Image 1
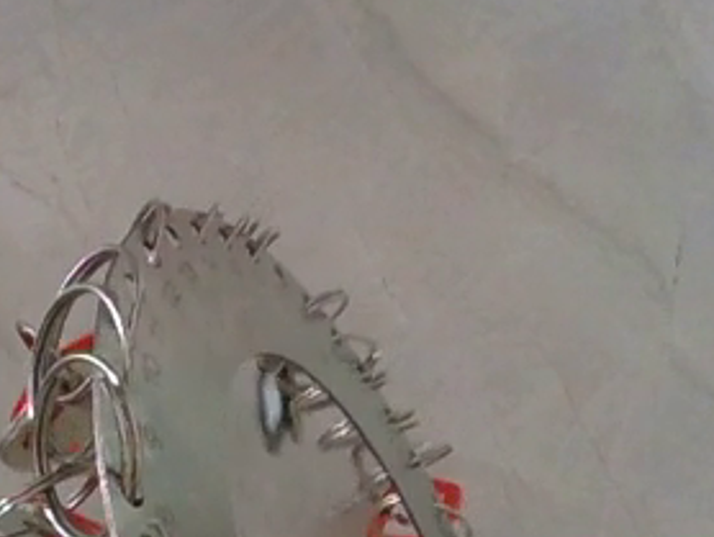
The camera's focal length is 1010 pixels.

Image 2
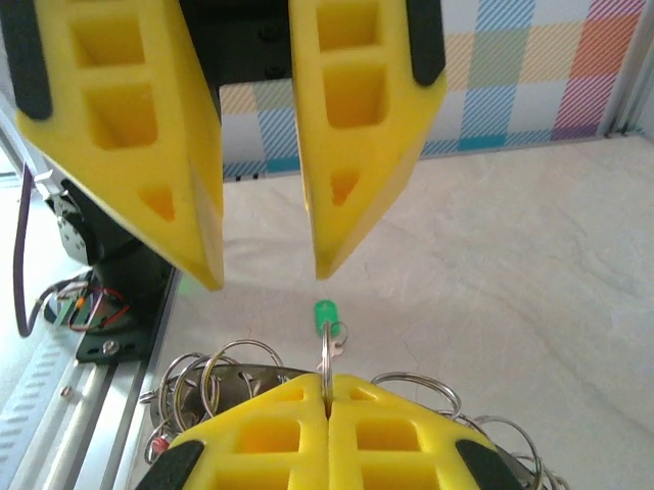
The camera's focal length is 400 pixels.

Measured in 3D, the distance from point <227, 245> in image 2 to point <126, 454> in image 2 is 257 mm.
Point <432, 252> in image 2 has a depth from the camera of 462 mm.
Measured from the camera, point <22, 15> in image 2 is 63 mm away.
